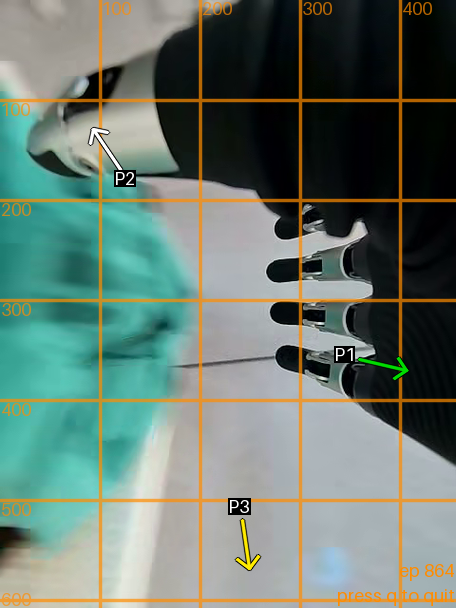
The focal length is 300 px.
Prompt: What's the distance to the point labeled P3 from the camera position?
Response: 43.9 cm.

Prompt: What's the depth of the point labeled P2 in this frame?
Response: 7.8 cm.

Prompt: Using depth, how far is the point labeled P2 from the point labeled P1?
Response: 10.3 cm.

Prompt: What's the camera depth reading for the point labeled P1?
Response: 7.9 cm.

